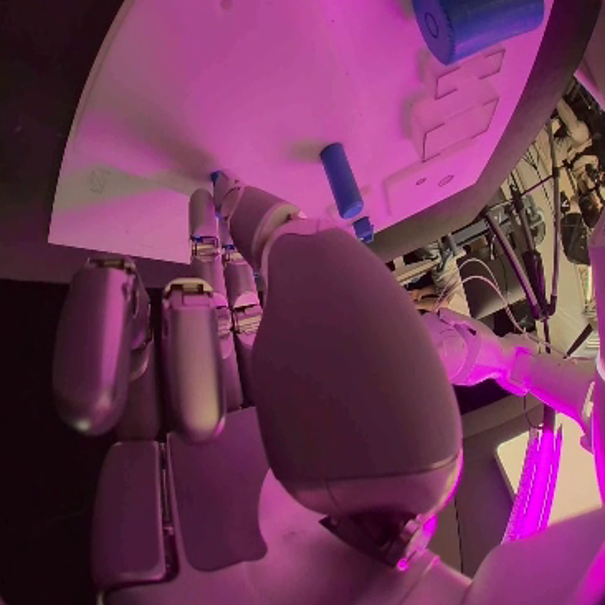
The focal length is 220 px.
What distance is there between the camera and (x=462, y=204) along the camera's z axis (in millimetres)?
391

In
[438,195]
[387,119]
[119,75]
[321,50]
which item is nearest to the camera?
[119,75]

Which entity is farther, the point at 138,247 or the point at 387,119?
the point at 138,247

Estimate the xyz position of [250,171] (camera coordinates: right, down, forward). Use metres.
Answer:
(-0.035, -0.071, 0.137)

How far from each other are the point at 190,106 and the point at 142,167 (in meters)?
0.045

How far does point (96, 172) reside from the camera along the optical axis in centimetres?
9.0

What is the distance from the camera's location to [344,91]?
0.341 ft

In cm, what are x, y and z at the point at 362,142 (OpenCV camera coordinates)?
(4.7, -9.4, 14.7)

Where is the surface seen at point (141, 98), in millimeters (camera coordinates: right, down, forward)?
(-69, -71, 64)

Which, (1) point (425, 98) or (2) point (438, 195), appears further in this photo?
(2) point (438, 195)

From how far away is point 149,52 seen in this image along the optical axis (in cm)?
4.9

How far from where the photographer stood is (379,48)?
0.272 ft

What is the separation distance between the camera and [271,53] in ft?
0.239

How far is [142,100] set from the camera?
0.065 metres

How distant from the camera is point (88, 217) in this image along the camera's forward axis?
117mm

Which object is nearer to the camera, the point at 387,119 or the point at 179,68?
the point at 179,68

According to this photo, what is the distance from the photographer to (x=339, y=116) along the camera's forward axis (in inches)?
4.70

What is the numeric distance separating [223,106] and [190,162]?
0.038 meters

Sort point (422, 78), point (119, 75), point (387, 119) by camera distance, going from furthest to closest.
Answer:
point (387, 119)
point (422, 78)
point (119, 75)

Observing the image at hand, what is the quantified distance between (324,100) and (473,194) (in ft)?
1.393

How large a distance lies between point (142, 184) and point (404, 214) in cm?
33.6

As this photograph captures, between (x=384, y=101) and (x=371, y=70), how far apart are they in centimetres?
2.8

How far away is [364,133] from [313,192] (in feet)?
0.208
